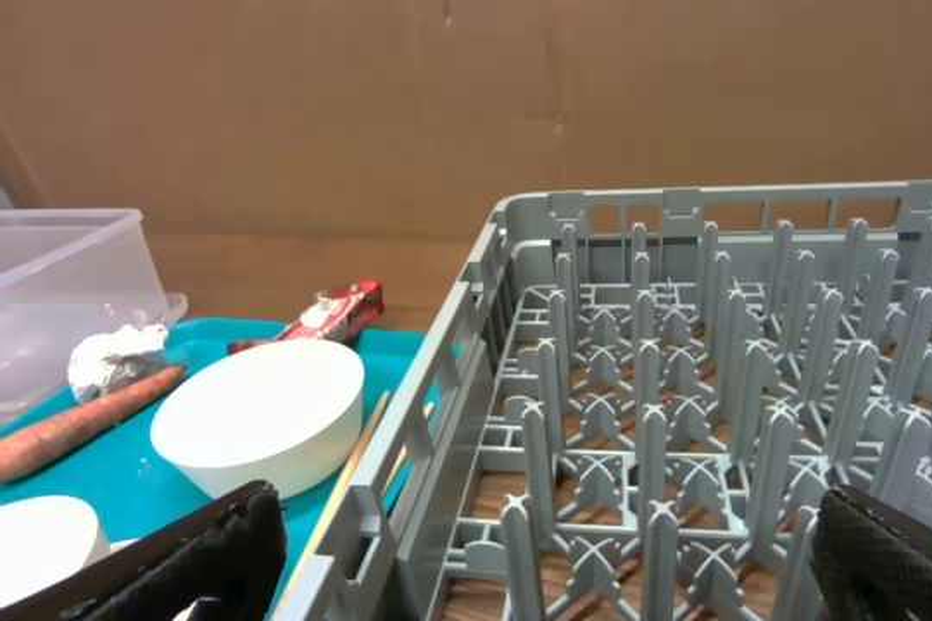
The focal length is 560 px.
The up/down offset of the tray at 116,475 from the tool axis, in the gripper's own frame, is 171 mm down.
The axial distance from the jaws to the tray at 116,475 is 201 mm.
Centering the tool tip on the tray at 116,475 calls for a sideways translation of 274 mm left.
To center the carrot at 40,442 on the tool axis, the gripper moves 325 mm left and 154 mm down.
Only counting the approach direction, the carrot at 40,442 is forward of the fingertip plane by 213 mm.
